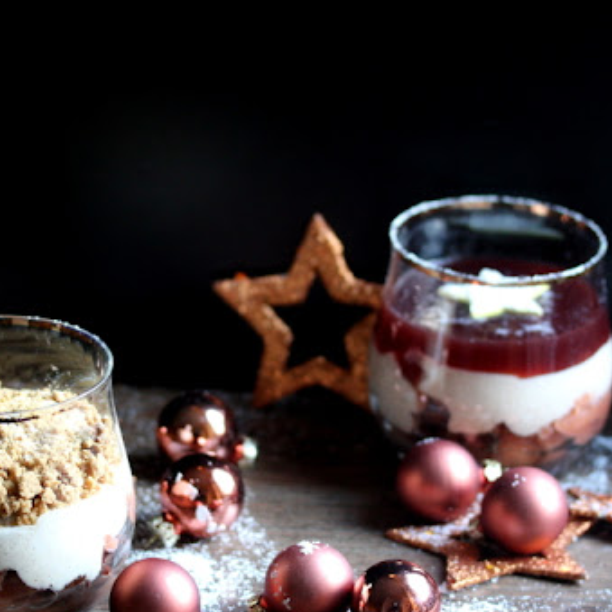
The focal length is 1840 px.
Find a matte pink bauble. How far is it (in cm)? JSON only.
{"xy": [307, 585], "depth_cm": 54.3}
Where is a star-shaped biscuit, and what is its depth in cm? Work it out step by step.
Position in the image: (490, 556)
Endpoints: (387, 537), (582, 565)
Apparent size = sqrt((582 - 387)^2 + (565 - 537)^2) = 197 px
Physical size: about 6.3 cm
Distance from the camera = focal length * physical size / apparent size = 1840 * 6.3 / 197 = 58.8 cm
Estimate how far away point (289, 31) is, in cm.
63.9
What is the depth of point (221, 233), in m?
0.68
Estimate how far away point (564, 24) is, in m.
0.63
